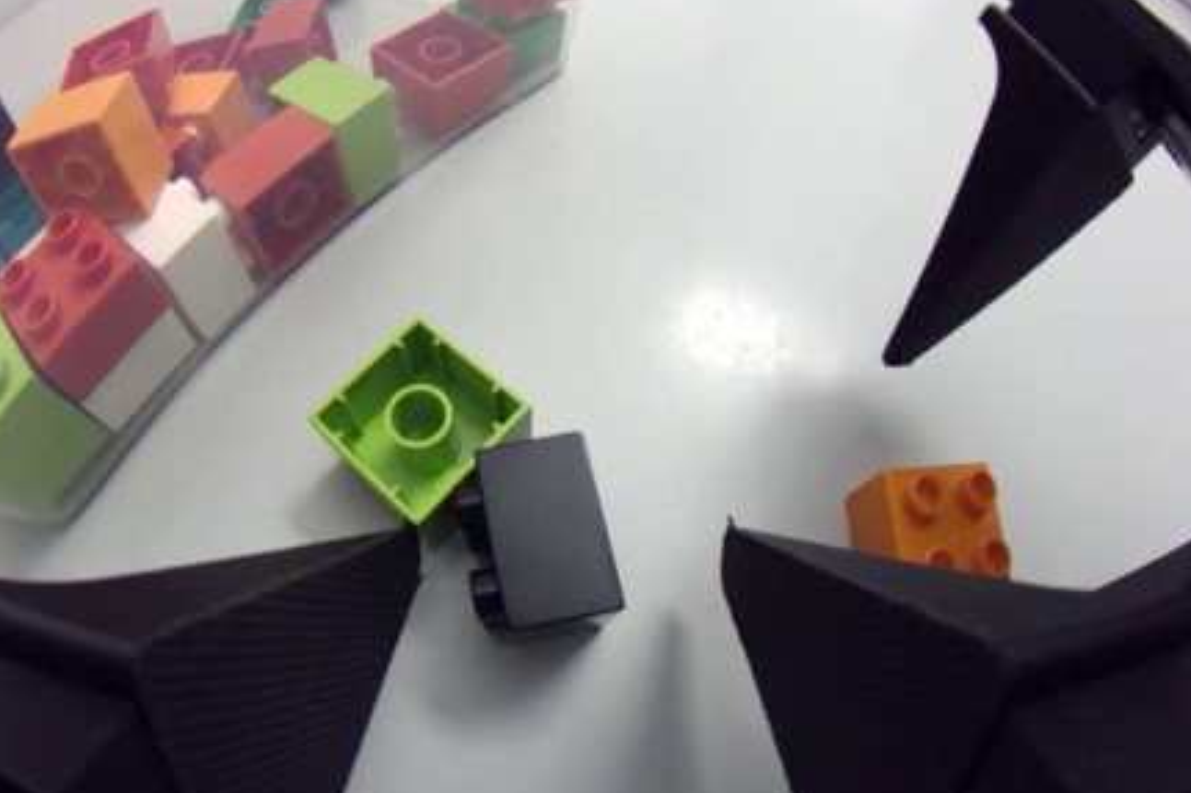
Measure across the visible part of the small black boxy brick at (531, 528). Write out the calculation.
Real size ≈ 3.1 cm
Opposite edges: (511, 441), (554, 627)
Apparent size = √((554 − 511)² + (627 − 441)²) = 191 px
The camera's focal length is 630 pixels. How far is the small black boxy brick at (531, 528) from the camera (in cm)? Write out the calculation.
Depth = focal length × real size ÷ apparent size = 630 × 3.1 ÷ 191 = 10.2 cm
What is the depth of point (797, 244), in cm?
17.2
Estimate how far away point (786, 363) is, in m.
0.15
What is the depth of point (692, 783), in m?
0.11
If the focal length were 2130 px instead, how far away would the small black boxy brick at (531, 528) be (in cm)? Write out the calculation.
Depth = focal length × real size ÷ apparent size = 2130 × 3.1 ÷ 191 = 34.6 cm
